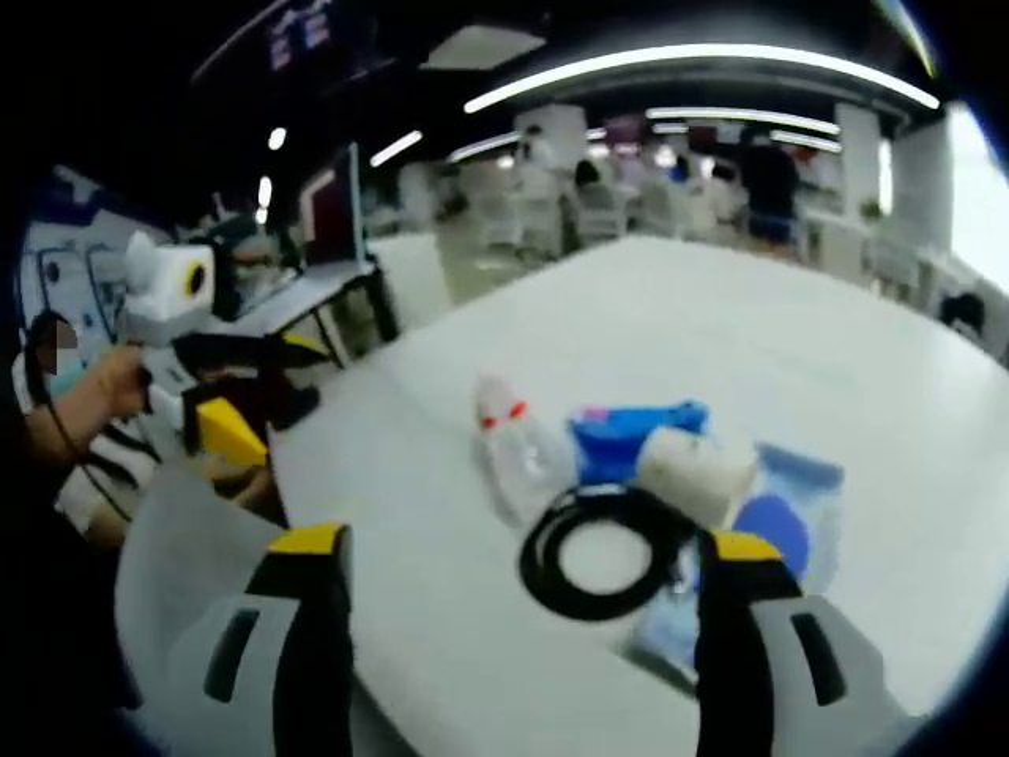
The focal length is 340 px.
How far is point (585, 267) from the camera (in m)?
0.79
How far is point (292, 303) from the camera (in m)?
0.52
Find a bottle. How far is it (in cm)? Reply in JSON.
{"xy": [527, 489], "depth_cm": 27.8}
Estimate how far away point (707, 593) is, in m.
0.07
